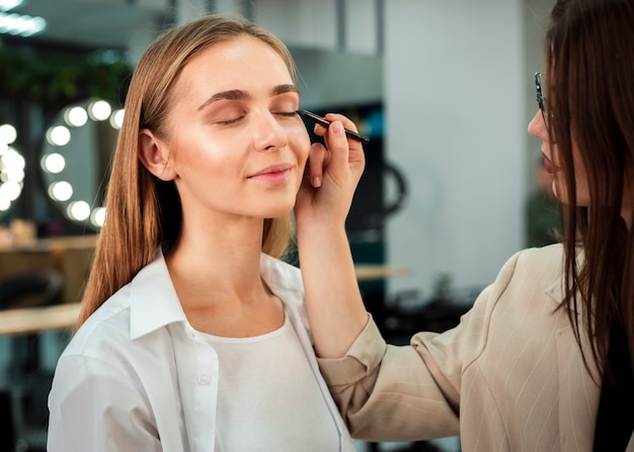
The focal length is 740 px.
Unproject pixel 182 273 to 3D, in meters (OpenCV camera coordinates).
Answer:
(-0.25, 0.09, 1.38)

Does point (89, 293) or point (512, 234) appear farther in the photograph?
point (512, 234)

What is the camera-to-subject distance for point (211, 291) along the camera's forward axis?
138 cm

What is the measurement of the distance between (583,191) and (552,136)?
0.10 meters

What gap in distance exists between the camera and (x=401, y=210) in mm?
7594

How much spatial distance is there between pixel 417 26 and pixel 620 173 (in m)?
6.50

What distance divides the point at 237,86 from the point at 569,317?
0.68 m

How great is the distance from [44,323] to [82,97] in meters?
4.74

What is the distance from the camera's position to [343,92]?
7.57 meters

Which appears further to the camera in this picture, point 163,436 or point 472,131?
point 472,131

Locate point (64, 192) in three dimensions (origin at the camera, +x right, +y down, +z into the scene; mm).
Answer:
(-2622, -347, 7719)

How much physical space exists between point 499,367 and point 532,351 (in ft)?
0.21

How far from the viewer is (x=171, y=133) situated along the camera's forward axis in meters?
1.30

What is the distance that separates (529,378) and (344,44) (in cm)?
635

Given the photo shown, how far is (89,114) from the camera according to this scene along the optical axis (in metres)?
7.81

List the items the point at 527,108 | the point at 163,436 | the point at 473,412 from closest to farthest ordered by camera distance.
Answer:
the point at 163,436 < the point at 473,412 < the point at 527,108

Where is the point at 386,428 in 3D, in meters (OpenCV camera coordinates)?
(0.14, 0.41, 1.49)

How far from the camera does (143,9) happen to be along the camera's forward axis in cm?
606

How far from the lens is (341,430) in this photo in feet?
4.49

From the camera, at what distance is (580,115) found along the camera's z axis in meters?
1.12

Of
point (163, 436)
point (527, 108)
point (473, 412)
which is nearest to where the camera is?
point (163, 436)

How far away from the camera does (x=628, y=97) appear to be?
1.08m

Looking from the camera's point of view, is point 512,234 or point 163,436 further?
point 512,234
